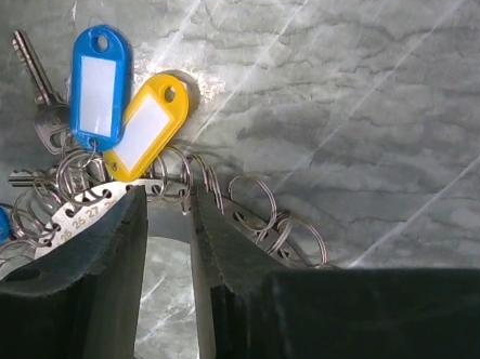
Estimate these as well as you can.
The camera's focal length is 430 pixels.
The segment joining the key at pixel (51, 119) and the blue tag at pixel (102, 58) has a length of 3.9 centimeters.
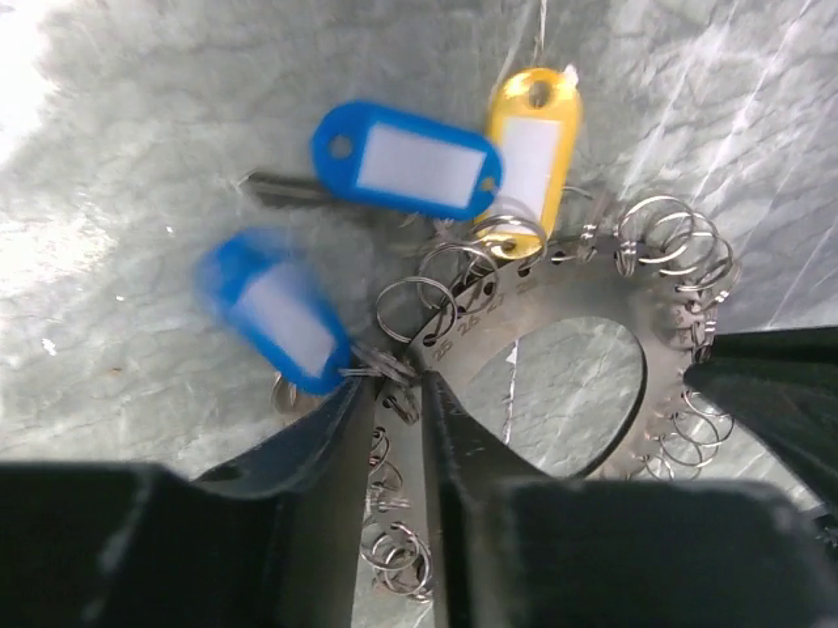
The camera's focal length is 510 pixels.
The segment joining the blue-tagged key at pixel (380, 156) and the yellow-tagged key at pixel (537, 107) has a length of 4.3 centimeters.
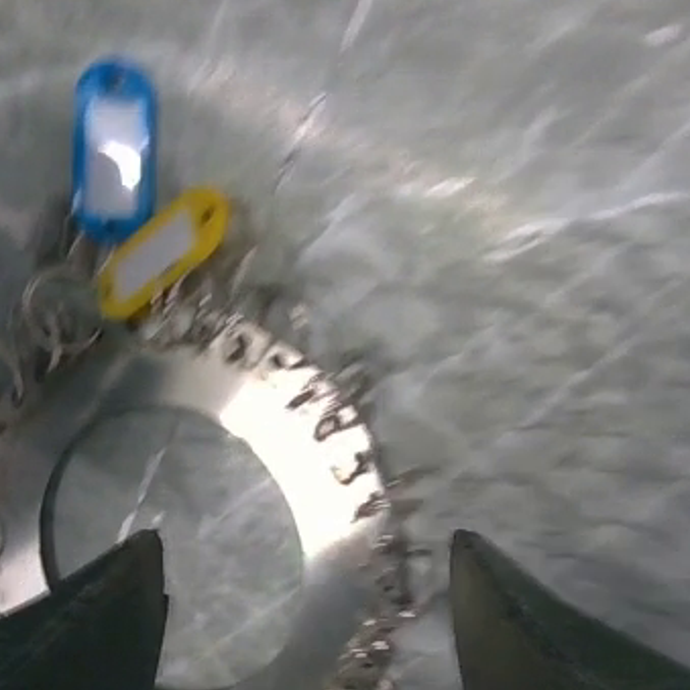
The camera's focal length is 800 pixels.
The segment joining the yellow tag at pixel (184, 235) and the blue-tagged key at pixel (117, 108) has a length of 4.2 centimeters.
